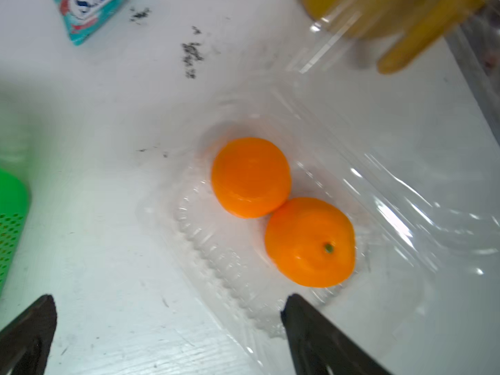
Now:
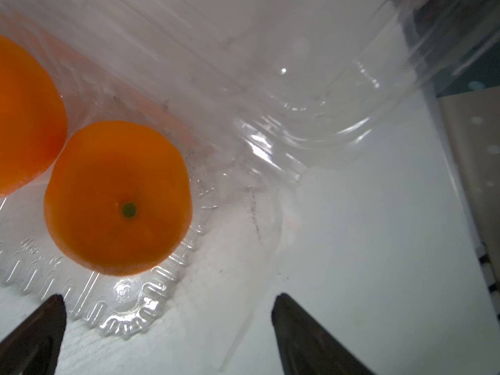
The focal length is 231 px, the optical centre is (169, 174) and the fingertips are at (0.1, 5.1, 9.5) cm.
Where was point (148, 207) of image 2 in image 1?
[338, 251]
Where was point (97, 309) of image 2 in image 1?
[259, 307]
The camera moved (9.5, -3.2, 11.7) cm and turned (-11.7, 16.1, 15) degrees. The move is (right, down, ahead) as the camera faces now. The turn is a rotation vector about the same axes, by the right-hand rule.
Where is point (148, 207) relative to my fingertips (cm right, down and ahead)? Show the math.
Match in image 1: (338, 251)
Lens distortion: small
Without the rotation = (338, 251) rotated by (11.7, -16.1, -15) degrees = (257, 164)
Parallax in x = 257 − 148 = 109 px
Pixels from centre = 257 − 169 = 88 px
Depth = (focal length × move right − pixels from centre × move ahead) / parallax = (231 × 9.5 − 88 × 11.7) / 109 = (2194.5 − 1029.6) / 109 = 1164.9 / 109 = 10.7 cm
Right of the camera = (x − centre x) × depth / focal length = (148 − 169) × 10.7 / 231 = -1.0 cm
Down from the camera = (y − centre y) × depth / focal length = (207 − 174) × 10.7 / 231 = 1.5 cm
Offset = (right, down, depth) − fingertips = (-1.0, 1.5, 10.7) − (0.1, 5.1, 9.5) = (-1.1, -3.6, 1.2) cm
Would closing now pinch that exact spot? no
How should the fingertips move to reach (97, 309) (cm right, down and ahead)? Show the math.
Match in image 1: (259, 307)
Lens distortion: small
Without the rotation = (259, 307) rotated by (11.7, -16.1, -15) degrees = (207, 228)
Parallax in x = 207 − 97 = 110 px
Pixels from centre = 207 − 169 = 38 px
Depth = (focal length × move right − pixels from centre × move ahead) / parallax = (231 × 9.5 − 38 × 11.7) / 110 = (2194.5 − 444.6) / 110 = 1749.9 / 110 = 15.9 cm
Right of the camera ≈ -5.0 cm
Down from the camera ≈ 8.7 cm
Offset = (right, down, depth) − fingertips = (-5.0, 8.7, 15.9) − (0.1, 5.1, 9.5) = (-5.1, 3.6, 6.4) cm
Would closing now pinch that exact spot? no
